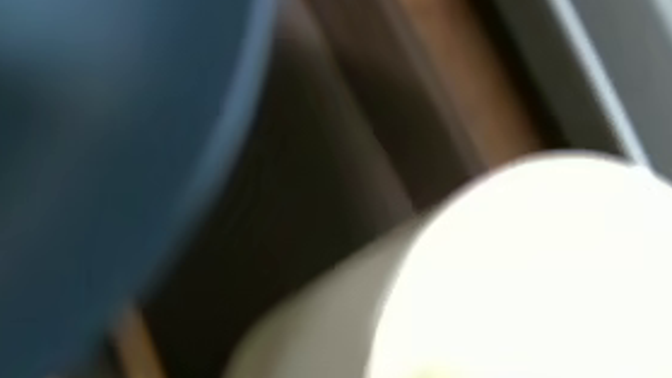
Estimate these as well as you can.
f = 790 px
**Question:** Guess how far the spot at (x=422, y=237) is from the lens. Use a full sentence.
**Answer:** The spot at (x=422, y=237) is at a depth of 9.2 cm.

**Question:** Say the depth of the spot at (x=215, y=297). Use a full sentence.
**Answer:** The spot at (x=215, y=297) appears at a camera distance of 16.4 cm.

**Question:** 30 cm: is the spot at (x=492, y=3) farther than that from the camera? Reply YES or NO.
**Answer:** NO

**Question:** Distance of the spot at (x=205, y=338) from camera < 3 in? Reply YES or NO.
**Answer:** NO

